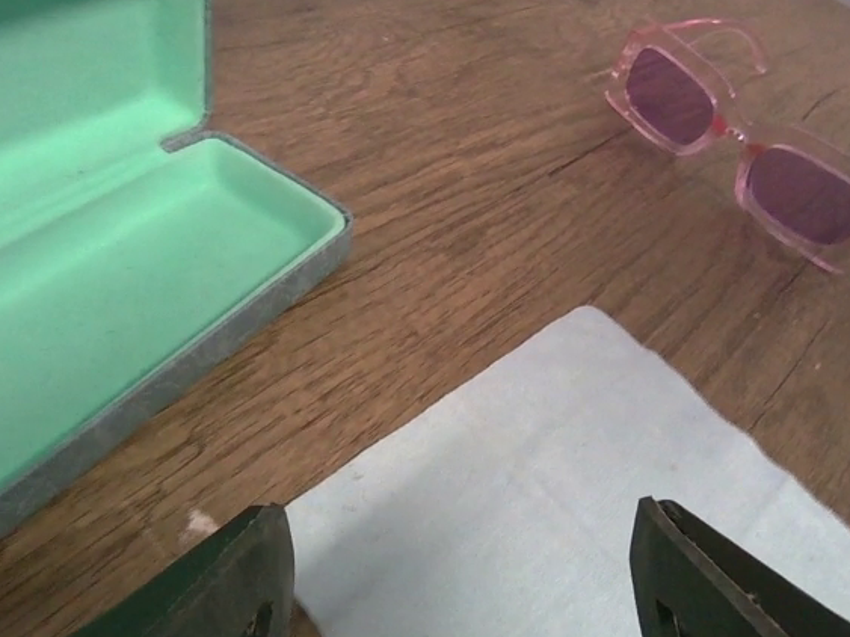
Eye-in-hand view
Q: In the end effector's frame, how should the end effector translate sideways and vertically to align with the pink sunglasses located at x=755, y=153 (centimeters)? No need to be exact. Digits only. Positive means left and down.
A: -13, -3
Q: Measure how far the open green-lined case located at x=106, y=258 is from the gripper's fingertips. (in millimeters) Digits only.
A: 147
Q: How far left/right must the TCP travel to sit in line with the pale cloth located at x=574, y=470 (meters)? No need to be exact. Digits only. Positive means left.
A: -0.03
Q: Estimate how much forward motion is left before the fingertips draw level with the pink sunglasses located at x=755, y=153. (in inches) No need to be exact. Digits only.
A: 7
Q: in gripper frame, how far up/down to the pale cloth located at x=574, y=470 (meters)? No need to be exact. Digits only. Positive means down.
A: 0.04
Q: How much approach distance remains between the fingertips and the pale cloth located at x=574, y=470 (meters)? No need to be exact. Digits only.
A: 0.07
